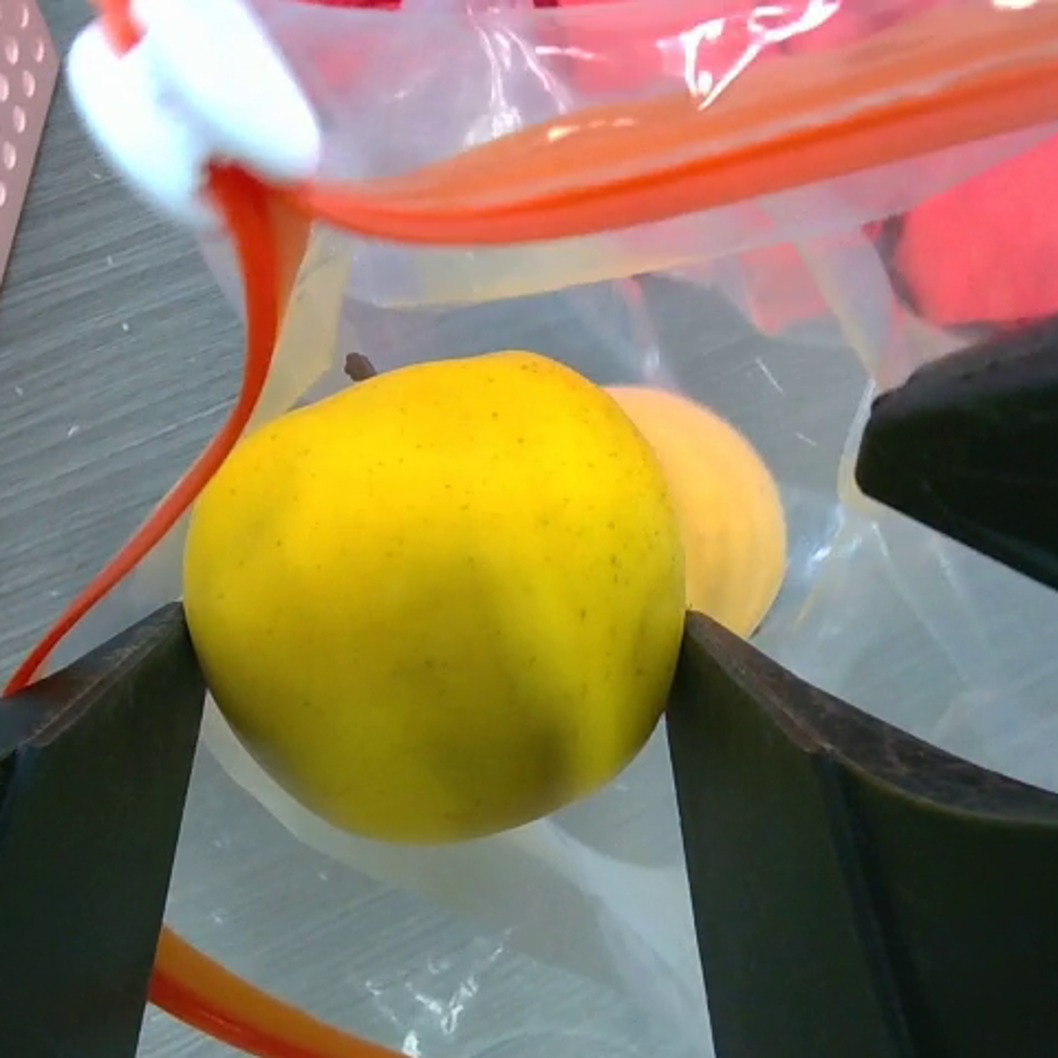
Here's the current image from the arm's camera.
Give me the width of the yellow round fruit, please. 72 mm
